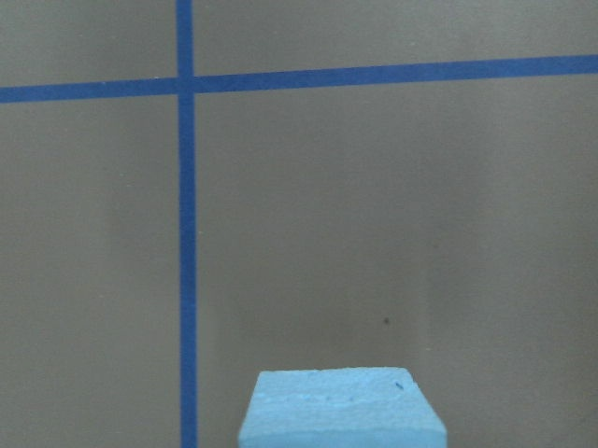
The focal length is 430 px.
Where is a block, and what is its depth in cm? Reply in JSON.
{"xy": [353, 406], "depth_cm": 13.4}
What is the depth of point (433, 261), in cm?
23.1
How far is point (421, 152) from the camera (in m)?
0.23
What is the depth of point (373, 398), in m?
0.14
